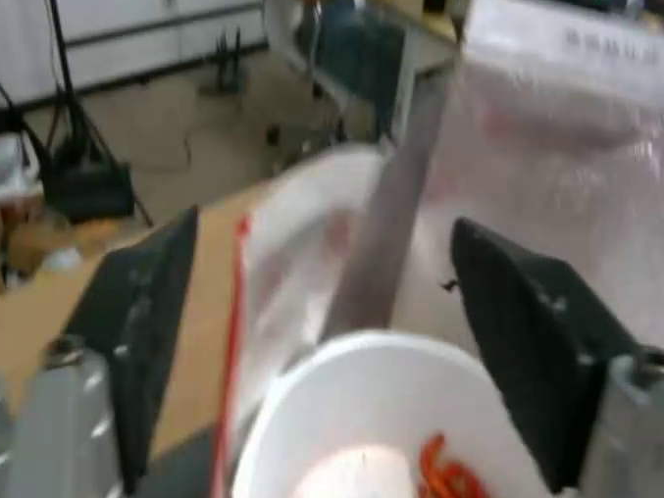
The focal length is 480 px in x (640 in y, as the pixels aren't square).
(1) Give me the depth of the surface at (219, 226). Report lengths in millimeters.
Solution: roughly 728 millimeters
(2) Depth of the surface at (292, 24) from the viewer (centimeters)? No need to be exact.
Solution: roughly 206 centimeters
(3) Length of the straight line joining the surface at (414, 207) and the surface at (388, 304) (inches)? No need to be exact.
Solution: roughly 3 inches
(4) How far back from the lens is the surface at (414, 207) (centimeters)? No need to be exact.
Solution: roughly 40 centimeters
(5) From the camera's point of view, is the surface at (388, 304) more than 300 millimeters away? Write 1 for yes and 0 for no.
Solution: 1
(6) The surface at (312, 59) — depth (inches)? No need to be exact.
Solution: roughly 80 inches
